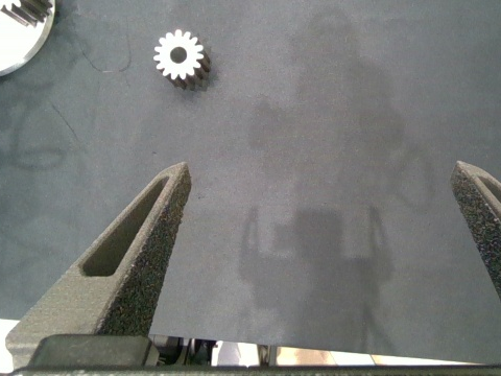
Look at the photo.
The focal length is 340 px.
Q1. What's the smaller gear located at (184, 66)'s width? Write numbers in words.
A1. Four centimetres

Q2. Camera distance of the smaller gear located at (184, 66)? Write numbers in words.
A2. Twenty-eight centimetres

